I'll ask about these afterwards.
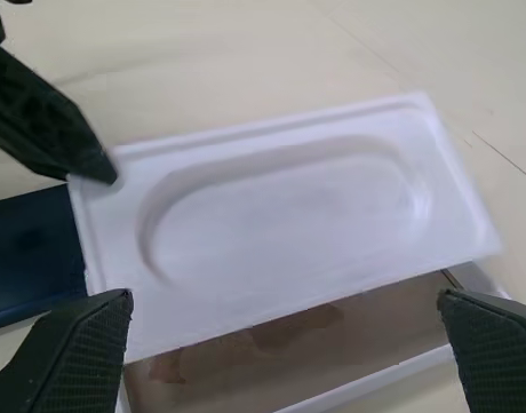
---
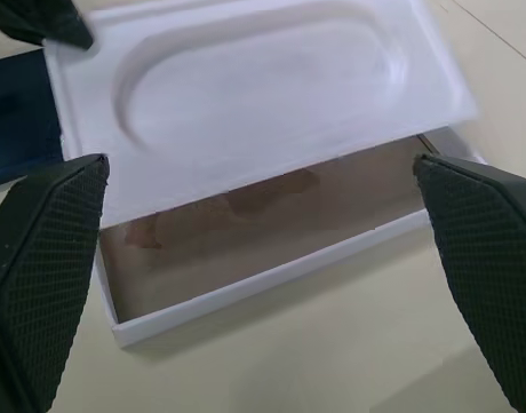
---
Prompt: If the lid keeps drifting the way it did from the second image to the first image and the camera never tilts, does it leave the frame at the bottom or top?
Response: Bottom

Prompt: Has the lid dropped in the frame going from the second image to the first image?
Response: Yes

